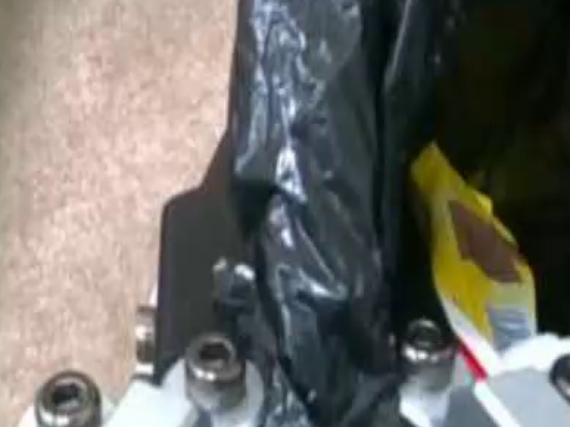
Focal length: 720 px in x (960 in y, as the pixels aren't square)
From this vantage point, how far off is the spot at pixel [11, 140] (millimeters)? 575 mm
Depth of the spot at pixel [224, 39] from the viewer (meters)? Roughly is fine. 0.63 m
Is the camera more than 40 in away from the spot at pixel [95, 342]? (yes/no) no
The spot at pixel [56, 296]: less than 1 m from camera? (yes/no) yes
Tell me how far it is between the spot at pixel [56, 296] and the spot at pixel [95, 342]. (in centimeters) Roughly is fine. 4 cm
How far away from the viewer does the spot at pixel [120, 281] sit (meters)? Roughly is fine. 0.51 m
